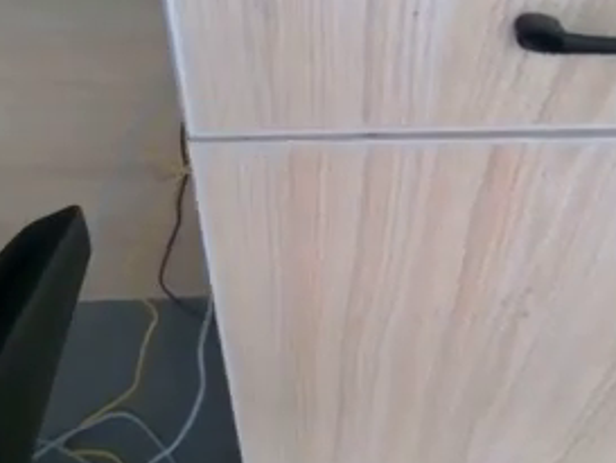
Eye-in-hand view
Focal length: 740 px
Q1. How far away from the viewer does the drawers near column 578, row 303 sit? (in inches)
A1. 21.0 inches.

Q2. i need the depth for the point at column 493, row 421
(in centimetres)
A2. 67.8 centimetres.

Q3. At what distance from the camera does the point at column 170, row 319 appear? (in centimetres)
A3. 129.9 centimetres.

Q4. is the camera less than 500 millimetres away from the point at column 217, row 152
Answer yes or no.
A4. Yes.

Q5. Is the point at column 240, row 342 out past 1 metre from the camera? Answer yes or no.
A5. No.

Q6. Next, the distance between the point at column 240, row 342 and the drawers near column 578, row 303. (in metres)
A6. 0.248 metres.

